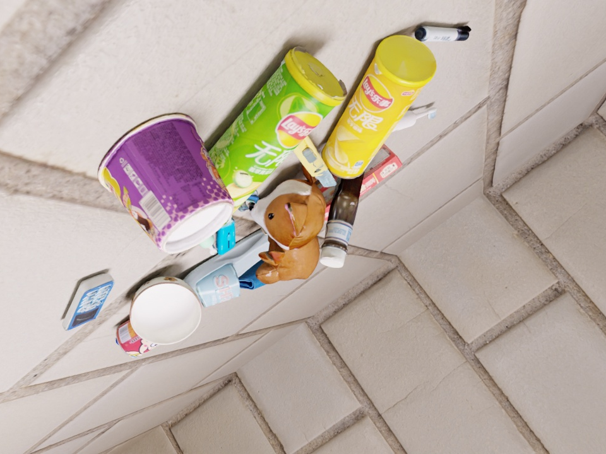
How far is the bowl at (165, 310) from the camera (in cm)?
92.9
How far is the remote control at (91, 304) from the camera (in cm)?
80.1
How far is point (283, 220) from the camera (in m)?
0.824
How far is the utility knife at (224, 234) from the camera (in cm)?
87.7
